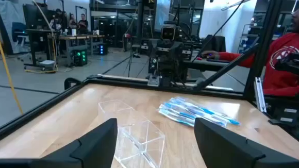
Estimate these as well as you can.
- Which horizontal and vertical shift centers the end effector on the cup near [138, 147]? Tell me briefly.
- Just 1.3cm left and 17.9cm down.
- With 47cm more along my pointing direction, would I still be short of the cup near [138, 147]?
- no
